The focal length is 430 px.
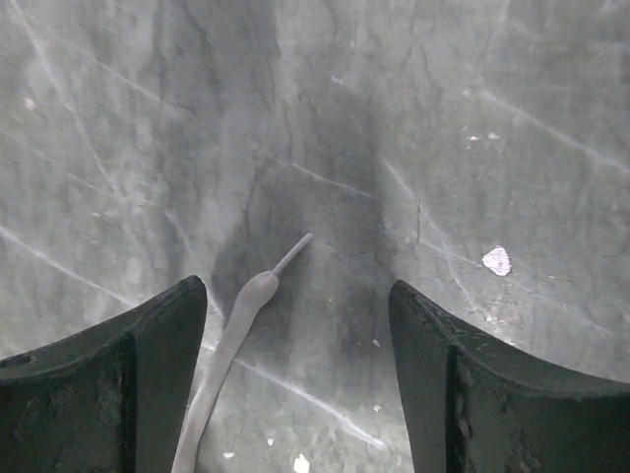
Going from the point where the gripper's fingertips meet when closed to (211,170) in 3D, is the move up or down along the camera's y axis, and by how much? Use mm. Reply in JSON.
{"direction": "up", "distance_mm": 42}

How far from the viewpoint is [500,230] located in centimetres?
14.8

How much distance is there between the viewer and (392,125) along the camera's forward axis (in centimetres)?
14.8

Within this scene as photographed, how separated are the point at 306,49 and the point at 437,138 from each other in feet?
0.181

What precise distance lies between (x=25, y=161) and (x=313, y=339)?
5.08 inches

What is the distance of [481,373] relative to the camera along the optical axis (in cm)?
7.2

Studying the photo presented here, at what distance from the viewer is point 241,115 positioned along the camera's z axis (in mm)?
152

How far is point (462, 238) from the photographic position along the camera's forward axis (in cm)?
15.0

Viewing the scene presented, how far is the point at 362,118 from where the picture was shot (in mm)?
149

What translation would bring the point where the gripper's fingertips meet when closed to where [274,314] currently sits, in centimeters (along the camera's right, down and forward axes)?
(-0.9, 1.1, 0.9)

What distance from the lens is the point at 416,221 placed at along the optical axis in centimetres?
15.0

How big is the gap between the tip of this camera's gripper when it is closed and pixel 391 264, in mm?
35

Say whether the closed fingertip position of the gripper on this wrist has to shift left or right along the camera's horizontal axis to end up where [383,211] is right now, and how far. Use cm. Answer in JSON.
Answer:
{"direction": "right", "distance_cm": 3.1}

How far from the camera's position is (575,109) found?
14.3 cm

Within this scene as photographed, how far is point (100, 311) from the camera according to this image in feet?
0.537

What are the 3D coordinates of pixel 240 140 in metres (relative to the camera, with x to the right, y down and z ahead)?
(-0.027, -0.035, 0.153)

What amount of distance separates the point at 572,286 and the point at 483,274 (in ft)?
0.101

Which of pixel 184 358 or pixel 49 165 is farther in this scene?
pixel 49 165

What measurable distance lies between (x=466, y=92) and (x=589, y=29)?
0.145ft

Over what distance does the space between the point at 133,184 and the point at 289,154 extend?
2.36 inches

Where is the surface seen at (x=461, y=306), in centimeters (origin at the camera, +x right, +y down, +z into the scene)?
(5.2, 2.5, 15.2)

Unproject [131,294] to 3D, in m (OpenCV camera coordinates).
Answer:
(-0.070, 0.022, 0.162)

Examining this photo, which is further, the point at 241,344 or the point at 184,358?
the point at 241,344

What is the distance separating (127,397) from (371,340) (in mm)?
91
